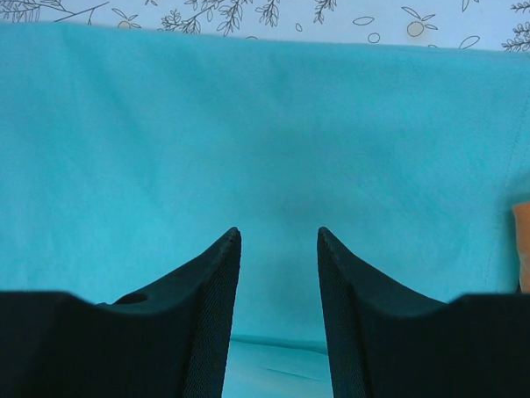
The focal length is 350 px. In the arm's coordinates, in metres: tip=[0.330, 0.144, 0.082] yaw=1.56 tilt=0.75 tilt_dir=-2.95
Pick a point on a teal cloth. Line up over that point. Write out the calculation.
Teal cloth: at (146, 142)
Where the gripper would land: (300, 206)
Gap right in the image ≈ -0.101 m
Gap up in the image ≈ 0.040 m
Image right, in the arm's axes = (cos(yaw), sin(yaw)) = (cos(1.56), sin(1.56)) = (0.011, 1.000)
Image up, in the arm's axes = (-sin(yaw), cos(yaw)) = (-1.000, 0.011)
Move = gap right * image right + gap up * image up = -0.101 * (0.011, 1.000) + 0.040 * (-1.000, 0.011) = (-0.041, -0.101) m
New position = tip + move = (0.330, 0.144) + (-0.041, -0.101) = (0.289, 0.043) m
Length of the move = sqrt((-0.041)^2 + (-0.101)^2) = 0.109 m
Already lined up (within 0.02 m)? 0.109 >= 0.02, so no
